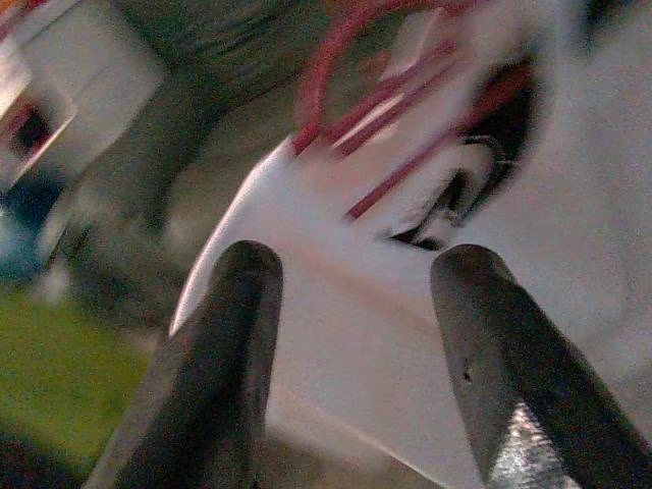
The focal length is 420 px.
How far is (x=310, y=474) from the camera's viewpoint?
34.18 inches

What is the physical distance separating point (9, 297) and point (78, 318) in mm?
130

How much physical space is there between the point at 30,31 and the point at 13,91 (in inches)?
5.33

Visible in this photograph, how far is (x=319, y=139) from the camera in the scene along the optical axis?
0.663 feet

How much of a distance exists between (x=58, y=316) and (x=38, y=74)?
20.57 inches

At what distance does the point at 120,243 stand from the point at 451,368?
1.105 m

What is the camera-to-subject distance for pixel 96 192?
94.5 cm

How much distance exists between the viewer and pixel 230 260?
8.8cm

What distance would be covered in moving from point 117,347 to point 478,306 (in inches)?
37.24

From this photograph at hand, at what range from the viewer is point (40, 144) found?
1042 millimetres

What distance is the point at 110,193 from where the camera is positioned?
0.923 m

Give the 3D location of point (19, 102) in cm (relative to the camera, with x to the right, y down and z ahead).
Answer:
(-69.8, -31.8, 91.8)

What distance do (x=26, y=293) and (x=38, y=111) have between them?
1.452 feet

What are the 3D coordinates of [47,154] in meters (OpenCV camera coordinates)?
(-0.733, -0.231, 1.058)

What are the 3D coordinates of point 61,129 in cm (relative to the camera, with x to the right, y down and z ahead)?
(-63.7, -27.0, 96.8)

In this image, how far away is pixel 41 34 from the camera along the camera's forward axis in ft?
2.999

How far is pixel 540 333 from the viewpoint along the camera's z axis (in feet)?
0.220

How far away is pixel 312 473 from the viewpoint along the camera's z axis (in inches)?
34.15
